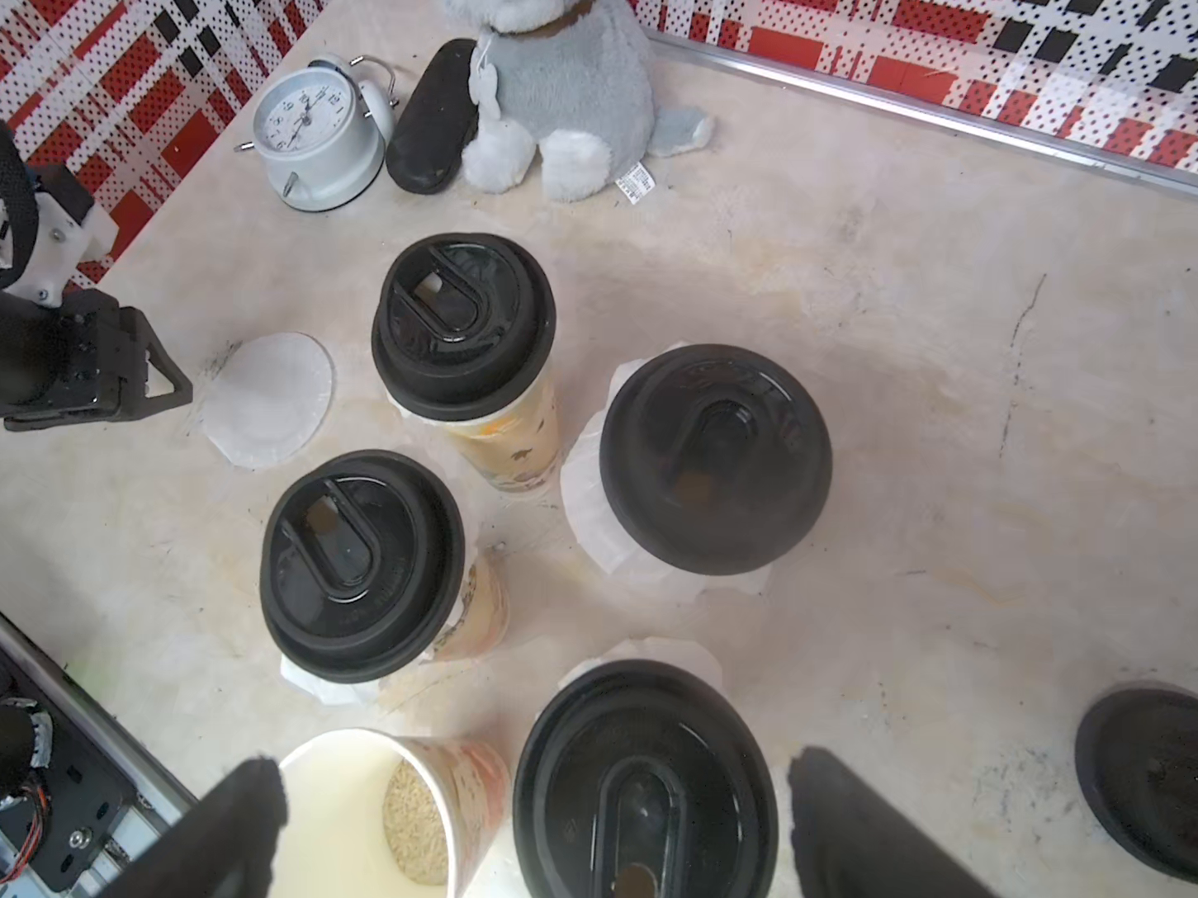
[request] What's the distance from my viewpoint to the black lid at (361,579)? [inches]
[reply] 8.6 inches, roughly.
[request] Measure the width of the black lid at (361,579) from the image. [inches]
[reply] Somewhere near 3.2 inches.
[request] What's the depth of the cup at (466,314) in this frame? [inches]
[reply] That's 9.9 inches.
